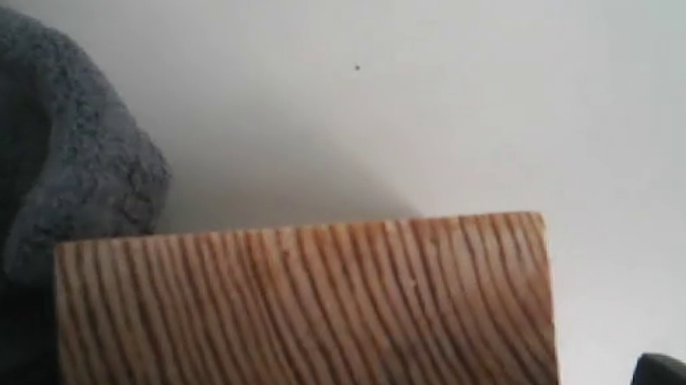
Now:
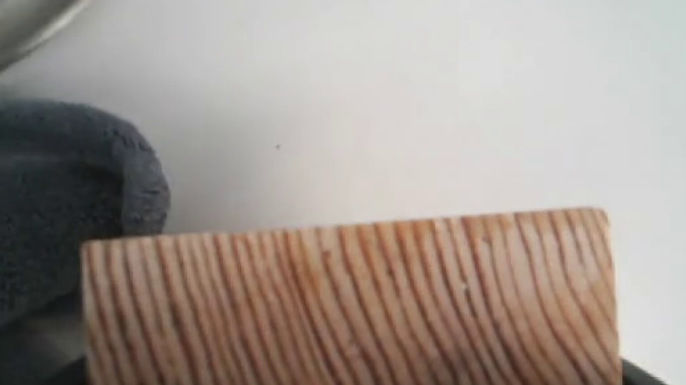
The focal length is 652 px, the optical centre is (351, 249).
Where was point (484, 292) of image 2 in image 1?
moved
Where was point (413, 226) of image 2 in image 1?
moved
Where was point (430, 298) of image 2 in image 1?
moved
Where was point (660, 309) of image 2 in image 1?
out of view
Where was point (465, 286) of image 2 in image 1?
moved
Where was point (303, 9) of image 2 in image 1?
out of view
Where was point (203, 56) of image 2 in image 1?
out of view
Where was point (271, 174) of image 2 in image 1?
[351, 101]
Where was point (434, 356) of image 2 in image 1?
moved
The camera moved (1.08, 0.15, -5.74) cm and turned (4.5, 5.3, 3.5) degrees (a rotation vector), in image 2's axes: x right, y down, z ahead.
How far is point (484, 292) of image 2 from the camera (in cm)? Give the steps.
Same point in image 1: it moved, so can't triangulate
Depth by eye ~ 9.2 cm
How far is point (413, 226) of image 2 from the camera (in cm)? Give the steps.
Same point in image 1: it moved, so can't triangulate
Depth by eye ~ 9.2 cm
